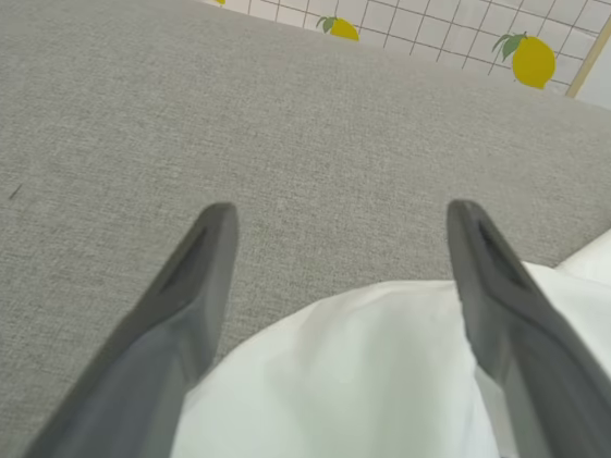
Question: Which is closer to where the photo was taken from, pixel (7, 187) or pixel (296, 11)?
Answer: pixel (7, 187)

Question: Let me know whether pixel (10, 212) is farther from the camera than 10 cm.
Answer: yes

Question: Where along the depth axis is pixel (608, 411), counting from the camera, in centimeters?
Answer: 6.4 cm

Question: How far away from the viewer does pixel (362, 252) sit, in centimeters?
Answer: 22.6 cm

